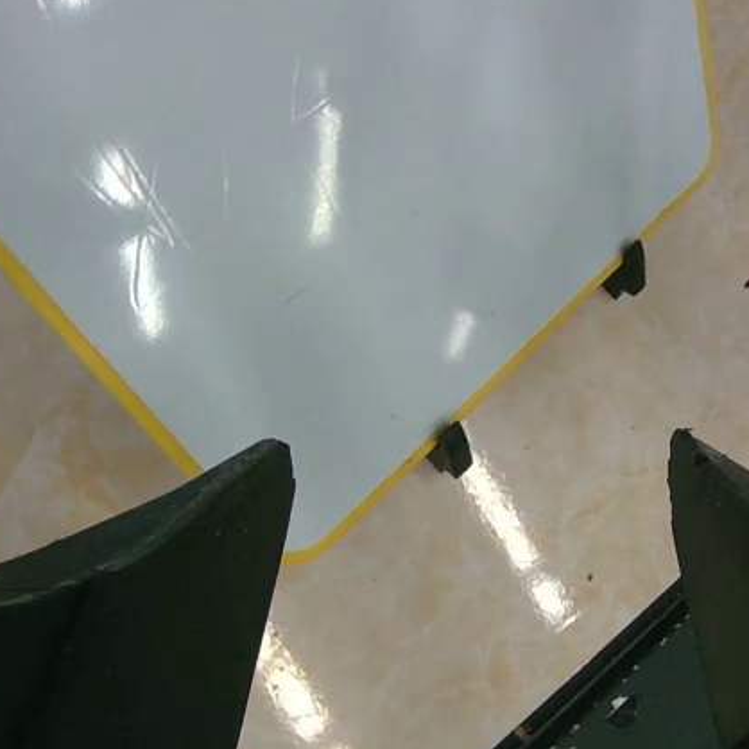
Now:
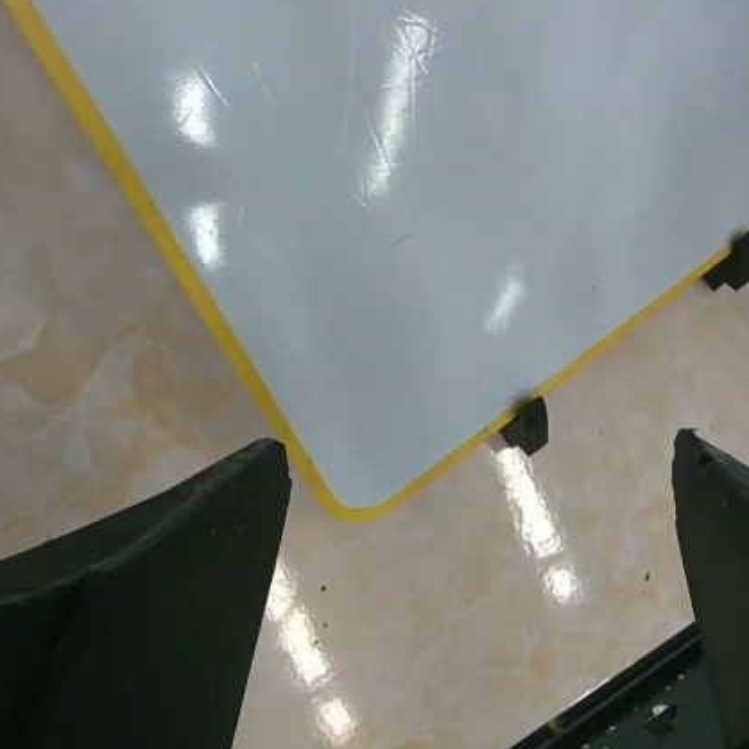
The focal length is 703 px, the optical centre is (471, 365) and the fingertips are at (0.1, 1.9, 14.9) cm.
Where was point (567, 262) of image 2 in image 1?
[465, 292]
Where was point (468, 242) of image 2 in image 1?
[367, 286]
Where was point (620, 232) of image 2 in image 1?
[511, 258]
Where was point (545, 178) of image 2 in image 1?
[431, 217]
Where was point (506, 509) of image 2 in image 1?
[443, 533]
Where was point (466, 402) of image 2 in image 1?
[387, 436]
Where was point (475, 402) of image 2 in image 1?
[395, 435]
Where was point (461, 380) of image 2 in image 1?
[379, 417]
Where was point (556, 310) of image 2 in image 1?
[464, 338]
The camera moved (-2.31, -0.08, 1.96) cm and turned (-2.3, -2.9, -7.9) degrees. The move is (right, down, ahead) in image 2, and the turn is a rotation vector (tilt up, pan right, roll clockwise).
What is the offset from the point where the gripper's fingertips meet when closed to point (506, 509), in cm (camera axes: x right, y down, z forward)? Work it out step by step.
Match in image 1: (443, 533)
Lens distortion: small
Corrected for the turn = (443, 533) rotated by (2.3, 2.9, 7.9) degrees = (458, 500)
Parallax in x = 458 - 506 = -48 px
Pixels from centre = 458 - 471 = -13 px
Depth = (focal length * move right - pixels from centre * move ahead) / parallax = (703 * (-2.31) - (-13) * 1.96) / (-48) = (-1623.93 - (-25.48)) / (-48) = -1598.45 / (-48) = 33.3 cm
Right of the camera = (x - centre x) * depth / focal length = (506 - 471) * 33.3 / 703 = 1.7 cm
Down from the camera = (y - centre y) * depth / focal length = (509 - 365) * 33.3 / 703 = 6.8 cm
From the fingertips = (right, down, depth) - fingertips = (1.7, 6.8, 33.3) - (0.1, 1.9, 14.9) = (1.6, 4.9, 18.4) cm
Is that point where the fingertips would close? no
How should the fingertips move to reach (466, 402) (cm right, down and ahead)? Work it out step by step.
Match in image 1: (387, 436)
Lens distortion: small
Corrected for the turn = (387, 436) rotated by (2.3, 2.9, 7.9) degrees = (416, 398)
Parallax in x = 416 - 466 = -50 px
Pixels from centre = 416 - 471 = -55 px
Depth = (focal length * move right - pixels from centre * move ahead) / parallax = (703 * (-2.31) - (-55) * 1.96) / (-50) = (-1623.93 - (-107.8)) / (-50) = -1516.13 / (-50) = 30.3 cm
Right of the camera = (x - centre x) * depth / focal length = (466 - 471) * 30.3 / 703 = -0.2 cm
Down from the camera = (y - centre y) * depth / focal length = (402 - 365) * 30.3 / 703 = 1.6 cm
From the fingertips = (right, down, depth) - fingertips = (-0.2, 1.6, 30.3) - (0.1, 1.9, 14.9) = (-0.3, -0.3, 15.4) cm
Is that point where the fingertips would close? no
